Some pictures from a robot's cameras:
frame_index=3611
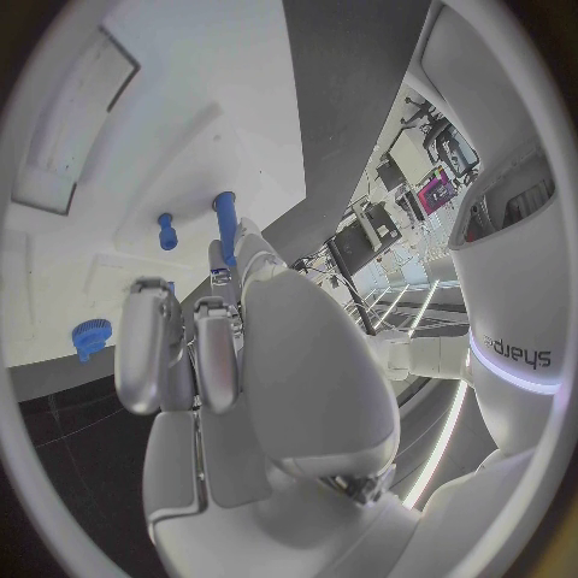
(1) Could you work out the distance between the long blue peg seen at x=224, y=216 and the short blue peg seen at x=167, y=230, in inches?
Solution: 1.7 inches or so.
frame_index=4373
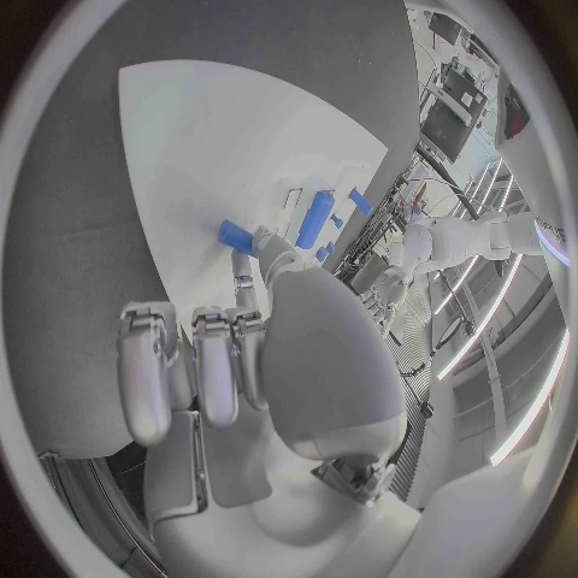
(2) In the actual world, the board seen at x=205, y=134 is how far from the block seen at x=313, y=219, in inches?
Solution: Straight line: 5.2 inches.
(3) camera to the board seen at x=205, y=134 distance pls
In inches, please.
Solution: It's 2.7 inches away.
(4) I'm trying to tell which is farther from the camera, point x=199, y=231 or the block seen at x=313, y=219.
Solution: Farther: the block seen at x=313, y=219
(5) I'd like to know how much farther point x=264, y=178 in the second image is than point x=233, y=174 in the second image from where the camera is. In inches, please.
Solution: About 0.9 inches.
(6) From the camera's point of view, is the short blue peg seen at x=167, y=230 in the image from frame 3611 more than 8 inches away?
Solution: No
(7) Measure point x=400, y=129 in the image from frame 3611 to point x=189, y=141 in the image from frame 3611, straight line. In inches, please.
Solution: I'd say 90.7 inches.
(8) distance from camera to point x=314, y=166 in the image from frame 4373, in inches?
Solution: About 5.9 inches.
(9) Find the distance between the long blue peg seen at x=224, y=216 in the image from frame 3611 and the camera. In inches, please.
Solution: Estimated at 4.6 inches.
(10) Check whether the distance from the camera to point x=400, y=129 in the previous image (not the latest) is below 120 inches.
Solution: Yes
